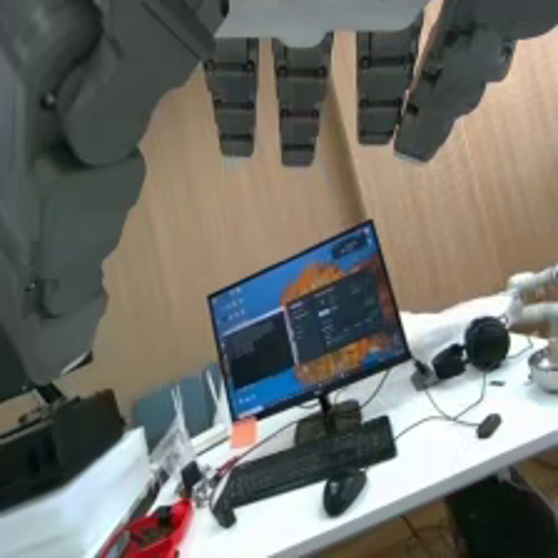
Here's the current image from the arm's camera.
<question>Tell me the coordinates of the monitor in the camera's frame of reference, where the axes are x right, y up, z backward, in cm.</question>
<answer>11.1, -9.5, -101.6</answer>
